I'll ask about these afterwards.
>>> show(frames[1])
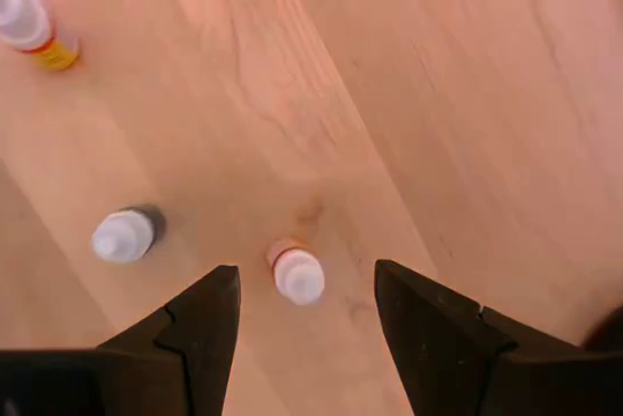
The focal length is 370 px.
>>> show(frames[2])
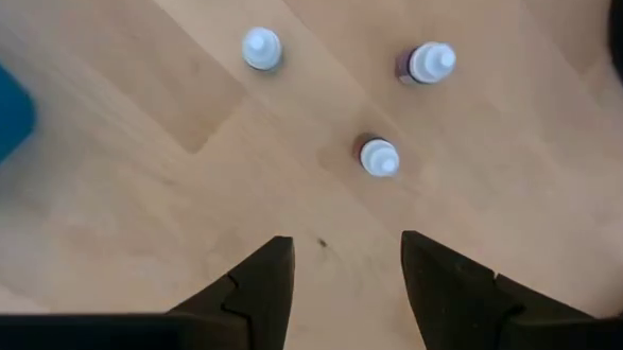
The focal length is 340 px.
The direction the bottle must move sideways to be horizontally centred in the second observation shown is left.
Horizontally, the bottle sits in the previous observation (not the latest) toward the left.
